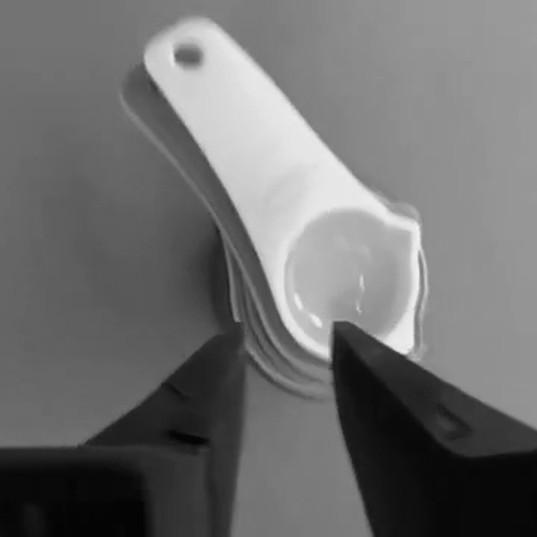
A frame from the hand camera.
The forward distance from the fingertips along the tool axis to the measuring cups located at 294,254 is 6.0 centimeters.
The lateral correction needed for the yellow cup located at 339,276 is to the right.
